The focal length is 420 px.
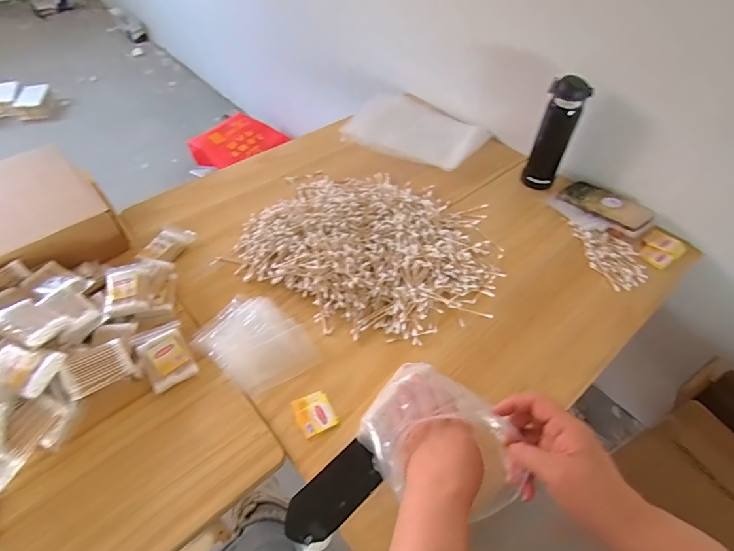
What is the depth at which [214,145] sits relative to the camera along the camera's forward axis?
58.14 inches

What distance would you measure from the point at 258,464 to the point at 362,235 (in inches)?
14.90

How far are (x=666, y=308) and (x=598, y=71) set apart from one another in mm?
469

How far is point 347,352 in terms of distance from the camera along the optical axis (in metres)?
0.609

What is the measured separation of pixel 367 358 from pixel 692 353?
69.8 centimetres

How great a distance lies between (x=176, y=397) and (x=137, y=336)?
110mm

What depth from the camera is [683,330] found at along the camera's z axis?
0.812 metres

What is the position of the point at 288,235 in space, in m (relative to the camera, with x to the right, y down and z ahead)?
(-0.131, -0.066, 0.692)

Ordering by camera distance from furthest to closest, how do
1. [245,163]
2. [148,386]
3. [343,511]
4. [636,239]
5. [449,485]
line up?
1. [245,163]
2. [636,239]
3. [148,386]
4. [343,511]
5. [449,485]

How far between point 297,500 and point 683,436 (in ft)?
2.235

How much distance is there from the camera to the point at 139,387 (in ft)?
1.820

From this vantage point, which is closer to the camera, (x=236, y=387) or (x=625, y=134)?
(x=236, y=387)

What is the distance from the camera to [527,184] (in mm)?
849

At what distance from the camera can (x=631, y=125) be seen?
0.669 m

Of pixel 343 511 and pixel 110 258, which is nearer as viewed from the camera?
pixel 343 511

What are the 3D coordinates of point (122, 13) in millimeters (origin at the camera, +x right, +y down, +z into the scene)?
(-1229, -1317, 2092)

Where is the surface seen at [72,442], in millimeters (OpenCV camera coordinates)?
(-363, 206, 514)

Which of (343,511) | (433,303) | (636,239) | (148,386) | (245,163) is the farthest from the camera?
(245,163)

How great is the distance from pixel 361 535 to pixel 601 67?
0.705 meters

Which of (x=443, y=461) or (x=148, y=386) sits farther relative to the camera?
(x=148, y=386)

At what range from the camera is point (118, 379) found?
535mm

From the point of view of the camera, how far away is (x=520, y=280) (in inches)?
27.74

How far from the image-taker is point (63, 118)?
178.7 cm
